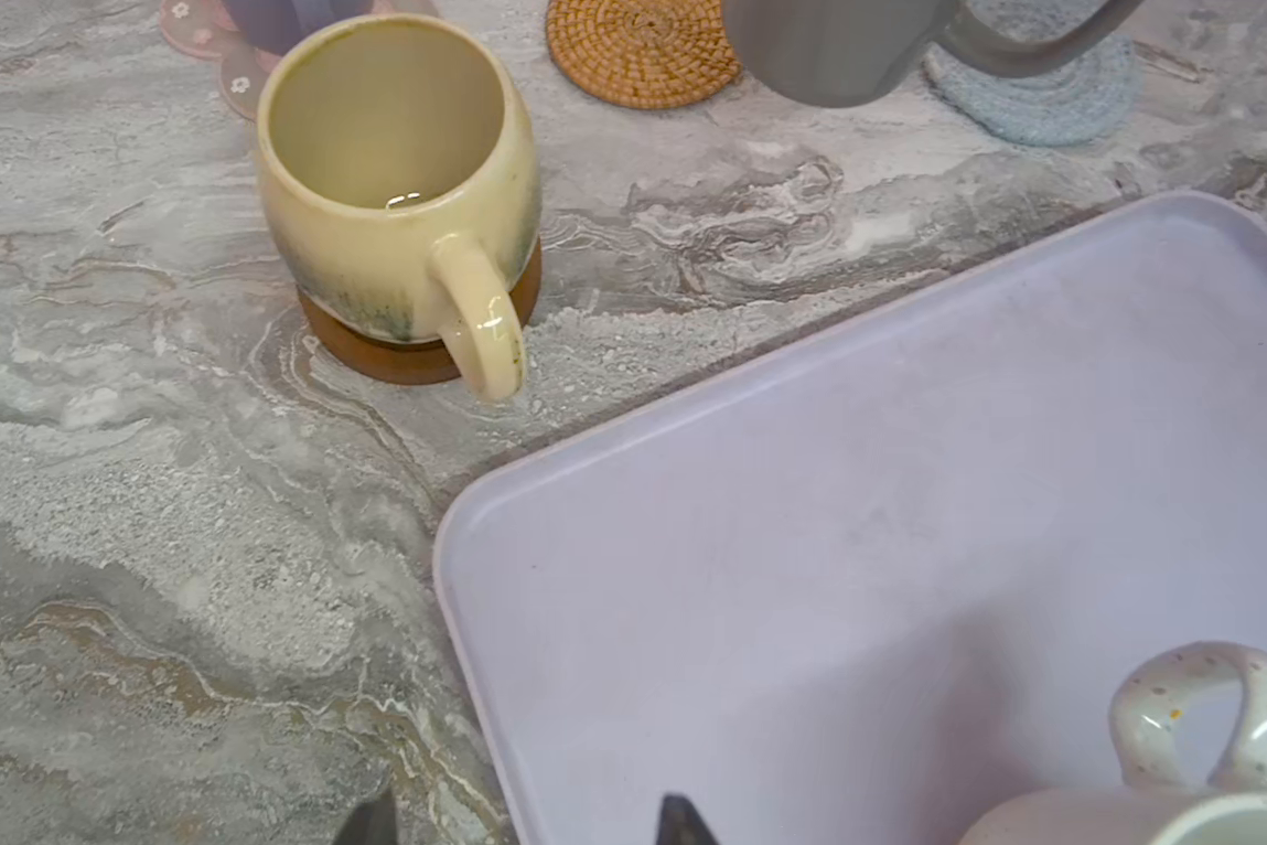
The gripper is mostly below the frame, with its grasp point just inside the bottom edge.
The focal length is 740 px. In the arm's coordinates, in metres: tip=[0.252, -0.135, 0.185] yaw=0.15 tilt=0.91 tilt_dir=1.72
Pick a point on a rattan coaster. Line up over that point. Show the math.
Rattan coaster: pixel (643, 24)
Spot straight below the gripper: (526, 801)
Error right in the picture ≈ 0.063 m
Error up in the picture ≈ 0.339 m
Picture right, in the arm's axes = (cos(yaw), sin(yaw)) = (cos(0.15), sin(0.15)) = (0.989, 0.149)
Picture up, in the arm's axes = (-sin(yaw), cos(yaw)) = (-0.149, 0.989)
Move = error right × picture right + error up × picture up = 0.063 × (0.989, 0.149) + 0.339 × (-0.149, 0.989) = (0.012, 0.345) m
Goal = tip + move = (0.252, -0.135) + (0.012, 0.345) = (0.264, 0.210) m
Length of the move = √(0.012² + 0.345²) = 0.345 m
Lined up before the move (within 0.02 m)? 0.345 ≥ 0.02, so no
